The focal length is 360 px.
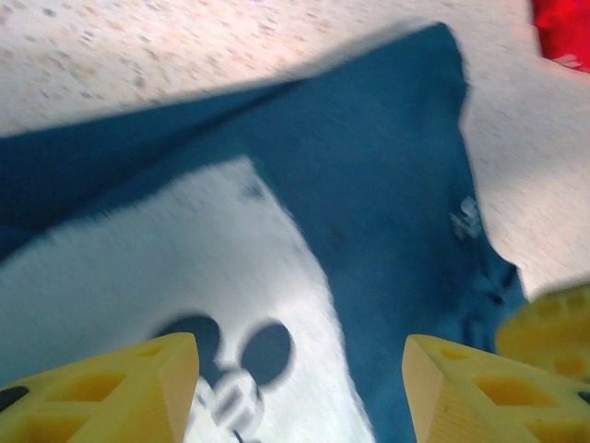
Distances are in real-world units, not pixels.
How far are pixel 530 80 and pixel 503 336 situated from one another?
0.926 feet

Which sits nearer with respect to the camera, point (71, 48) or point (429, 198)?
point (71, 48)

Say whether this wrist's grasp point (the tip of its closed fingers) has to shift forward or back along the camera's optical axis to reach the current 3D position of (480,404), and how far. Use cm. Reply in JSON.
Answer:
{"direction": "back", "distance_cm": 3.4}

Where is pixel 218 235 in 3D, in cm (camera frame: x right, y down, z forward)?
(-2.8, 0.5, 13.1)

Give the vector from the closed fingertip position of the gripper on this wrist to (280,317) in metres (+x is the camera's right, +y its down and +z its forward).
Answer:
(-0.007, 0.004, 0.050)

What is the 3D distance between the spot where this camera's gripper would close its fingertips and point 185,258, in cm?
5.4

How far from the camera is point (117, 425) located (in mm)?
56

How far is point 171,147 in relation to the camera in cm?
14.6

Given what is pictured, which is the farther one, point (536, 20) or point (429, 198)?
point (536, 20)

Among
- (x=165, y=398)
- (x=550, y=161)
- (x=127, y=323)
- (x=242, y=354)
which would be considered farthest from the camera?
(x=550, y=161)

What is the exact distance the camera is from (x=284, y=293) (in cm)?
14.4

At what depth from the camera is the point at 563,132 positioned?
373mm

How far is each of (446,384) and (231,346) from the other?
8.2cm

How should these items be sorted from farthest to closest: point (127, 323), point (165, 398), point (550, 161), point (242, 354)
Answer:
point (550, 161) → point (242, 354) → point (127, 323) → point (165, 398)

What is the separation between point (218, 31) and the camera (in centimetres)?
17.5

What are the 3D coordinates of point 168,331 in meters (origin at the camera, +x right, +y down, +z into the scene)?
(-0.041, 0.036, 0.115)

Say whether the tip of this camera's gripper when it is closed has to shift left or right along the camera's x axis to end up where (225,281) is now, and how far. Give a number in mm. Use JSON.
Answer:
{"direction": "left", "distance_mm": 26}

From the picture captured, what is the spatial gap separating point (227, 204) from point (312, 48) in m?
0.12

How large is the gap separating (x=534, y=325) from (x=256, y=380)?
0.442 ft

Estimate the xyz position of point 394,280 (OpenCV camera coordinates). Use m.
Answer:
(0.052, 0.031, 0.187)

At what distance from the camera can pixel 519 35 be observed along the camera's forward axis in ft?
1.12

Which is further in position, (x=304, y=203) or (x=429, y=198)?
(x=429, y=198)

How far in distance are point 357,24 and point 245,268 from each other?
0.18 meters

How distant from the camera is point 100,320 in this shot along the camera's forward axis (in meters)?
0.11

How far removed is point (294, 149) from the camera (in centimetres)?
16.3

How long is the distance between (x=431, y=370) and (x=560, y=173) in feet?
1.25

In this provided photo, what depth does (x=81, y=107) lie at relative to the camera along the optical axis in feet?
0.46
